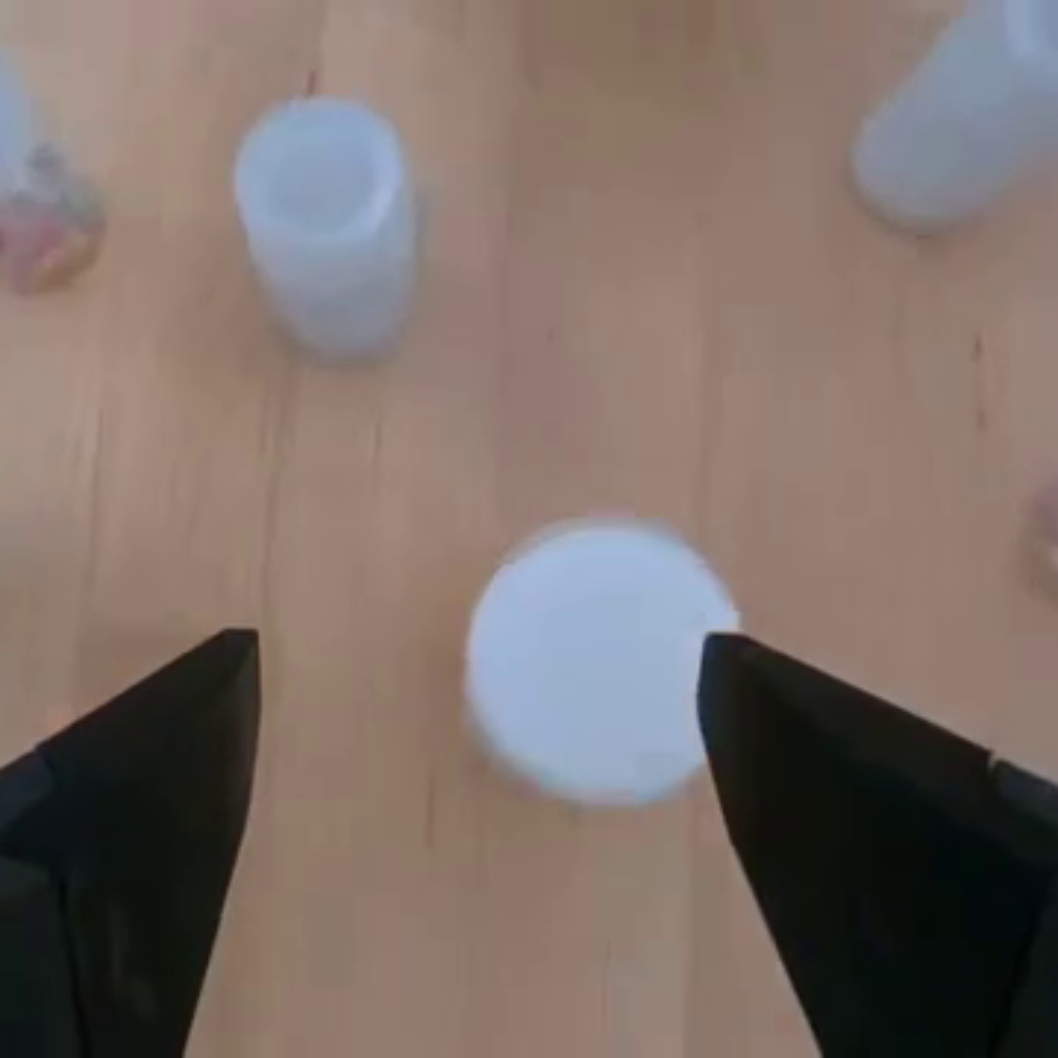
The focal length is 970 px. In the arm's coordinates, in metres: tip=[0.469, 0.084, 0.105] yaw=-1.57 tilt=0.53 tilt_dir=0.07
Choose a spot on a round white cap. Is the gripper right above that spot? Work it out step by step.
Round white cap: at (603, 662)
Going straight down, the gripper lands at: (472, 699)
Error right in the image ≈ 0.021 m
Error up in the image ≈ 0.005 m
Image right, in the arm's axes = (cos(yaw), sin(yaw)) = (cos(-1.57), sin(-1.57)) = (0.001, -1.000)
Image up, in the arm's axes = (-sin(yaw), cos(yaw)) = (1.000, 0.001)
Move = error right × image right + error up × image up = 0.021 × (0.001, -1.000) + 0.005 × (1.000, 0.001) = (0.005, -0.021) m
Target = tip + move = (0.469, 0.084) + (0.005, -0.021) = (0.474, 0.063) m
Length of the move = √(0.005² + (-0.021)²) = 0.022 m
Lined up (within 0.02 m)? 0.022 ≥ 0.02, so no
